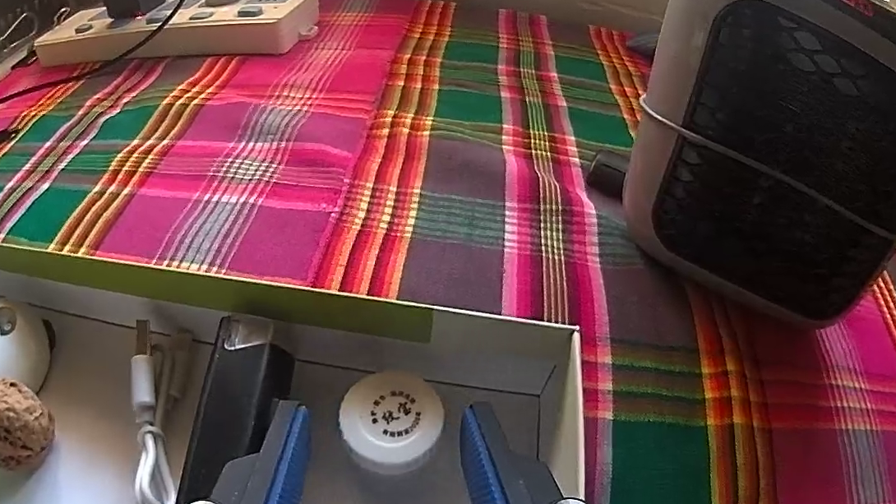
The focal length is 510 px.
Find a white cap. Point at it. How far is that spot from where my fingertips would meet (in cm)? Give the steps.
Where the fingertips would meet: pixel (382, 427), depth: about 12.9 cm
White cap: pixel (390, 418), depth: about 12.3 cm
Ahead = object depth - fingertip depth = 12.3 - 12.9 = -0.6 cm
Right of the fingertips: about 0.2 cm
Down from the fingertips: about -0.4 cm
Distance = sqrt(ahead^2 + right^2 + down^2) = sqrt((-0.6)^2 + 0.2^2 + (-0.4)^2) = 0.7 cm
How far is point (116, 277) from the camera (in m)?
0.145
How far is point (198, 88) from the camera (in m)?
0.282
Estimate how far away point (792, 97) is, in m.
0.105
